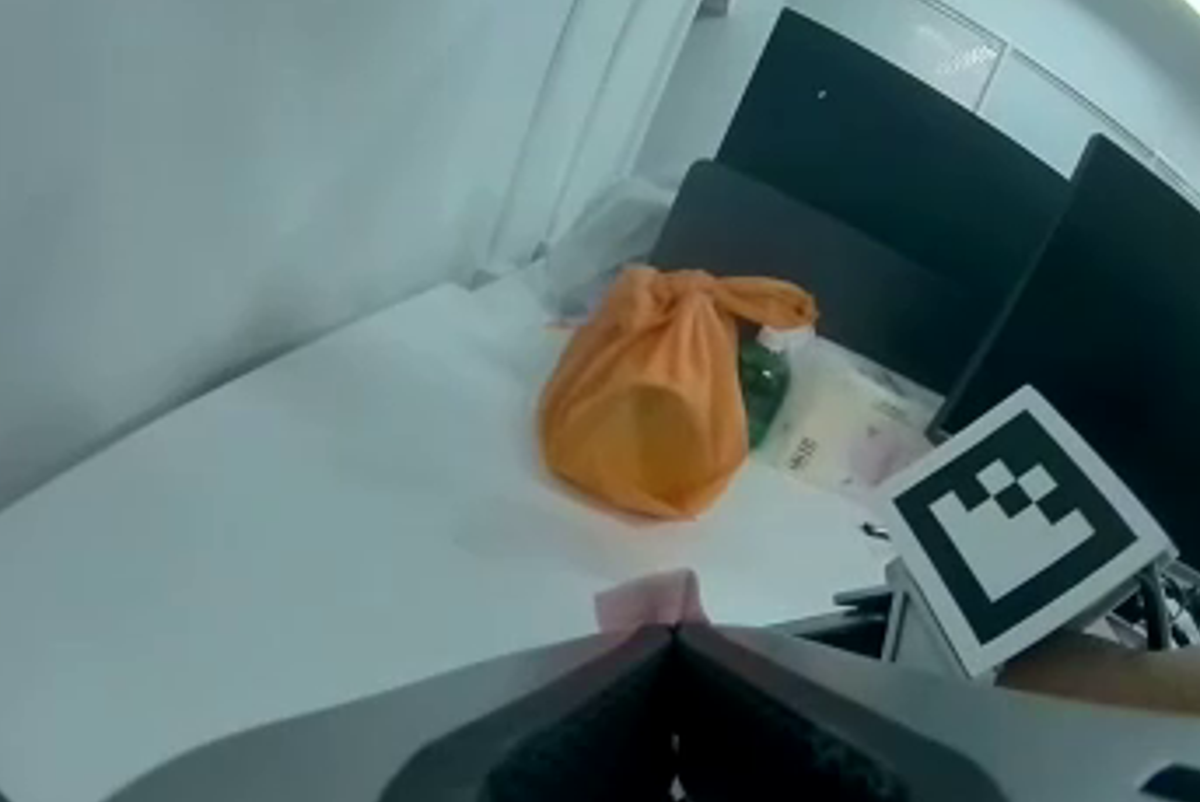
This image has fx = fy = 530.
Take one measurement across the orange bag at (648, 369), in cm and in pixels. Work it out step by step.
Physical size ≈ 14.3 cm
Opposite edges: (576, 333), (742, 416)
Size in pixels = √((742 − 576)² + (416 − 333)²) = 186 px
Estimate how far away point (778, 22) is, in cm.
55.3
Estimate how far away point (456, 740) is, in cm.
6.2
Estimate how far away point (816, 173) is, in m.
0.61
